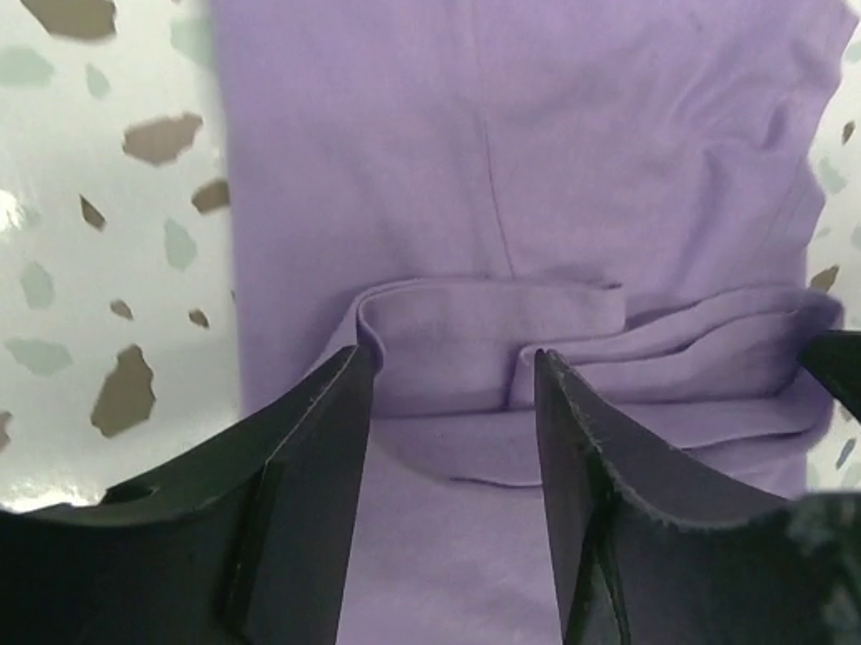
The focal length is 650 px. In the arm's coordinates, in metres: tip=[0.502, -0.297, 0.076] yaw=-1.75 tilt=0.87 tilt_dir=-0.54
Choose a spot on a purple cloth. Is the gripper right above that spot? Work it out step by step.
Purple cloth: at (530, 80)
Going straight down, the gripper lands at: (391, 325)
Offset right in the picture ≈ 0.048 m
Offset up in the picture ≈ 0.078 m
Picture right, in the arm's axes = (cos(yaw), sin(yaw)) = (cos(-1.75), sin(-1.75)) = (-0.178, -0.984)
Picture up, in the arm's axes = (-sin(yaw), cos(yaw)) = (0.984, -0.178)
Move = offset right × picture right + offset up × picture up = 0.048 × (-0.178, -0.984) + 0.078 × (0.984, -0.178) = (0.068, -0.061) m
Target = tip + move = (0.502, -0.297) + (0.068, -0.061) = (0.570, -0.358) m
Length of the move = √(0.068² + (-0.061)²) = 0.091 m
Lined up (within 0.02 m)? 0.091 ≥ 0.02, so no
